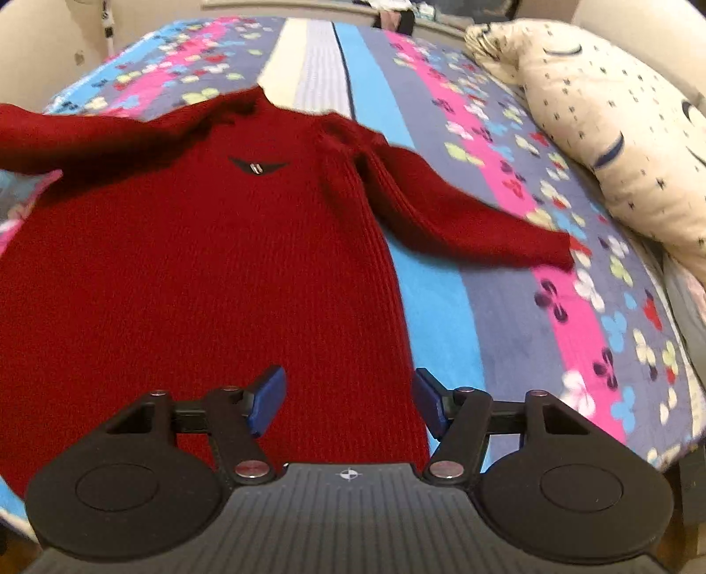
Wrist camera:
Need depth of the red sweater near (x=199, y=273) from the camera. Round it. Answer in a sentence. In camera coordinates, the red sweater near (x=199, y=273) has a depth of 11 inches.
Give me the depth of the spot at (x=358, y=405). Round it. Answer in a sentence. Judging by eye, the spot at (x=358, y=405) is 10 inches from the camera.
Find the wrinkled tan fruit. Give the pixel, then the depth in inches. I don't see the wrinkled tan fruit anywhere in the frame.
